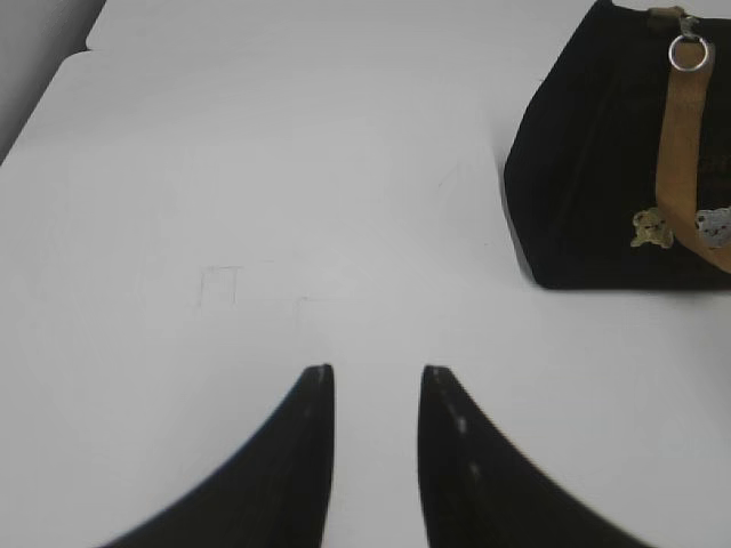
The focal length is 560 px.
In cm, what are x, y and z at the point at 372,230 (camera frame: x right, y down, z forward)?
(0.6, -2.3, 50.1)

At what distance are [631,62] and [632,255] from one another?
15.4 cm

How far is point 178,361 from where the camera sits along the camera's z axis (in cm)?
41.1

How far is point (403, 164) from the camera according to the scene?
1.841ft

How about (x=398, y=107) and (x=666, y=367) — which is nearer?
(x=666, y=367)

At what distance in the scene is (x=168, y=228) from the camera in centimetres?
49.4

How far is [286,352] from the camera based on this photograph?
41.8cm

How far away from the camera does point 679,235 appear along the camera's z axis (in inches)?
16.63

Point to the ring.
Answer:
(689, 49)

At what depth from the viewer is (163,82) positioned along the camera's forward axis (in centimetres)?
63.8

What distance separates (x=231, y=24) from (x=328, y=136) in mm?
260

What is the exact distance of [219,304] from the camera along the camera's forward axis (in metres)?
0.445

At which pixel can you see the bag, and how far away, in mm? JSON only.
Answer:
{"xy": [594, 160], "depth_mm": 396}

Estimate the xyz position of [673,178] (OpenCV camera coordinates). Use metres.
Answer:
(0.214, -0.054, 0.395)

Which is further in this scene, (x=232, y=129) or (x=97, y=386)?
(x=232, y=129)

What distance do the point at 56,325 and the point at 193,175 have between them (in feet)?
0.612

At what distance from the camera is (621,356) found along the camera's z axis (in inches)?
16.68

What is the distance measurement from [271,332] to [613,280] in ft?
0.909
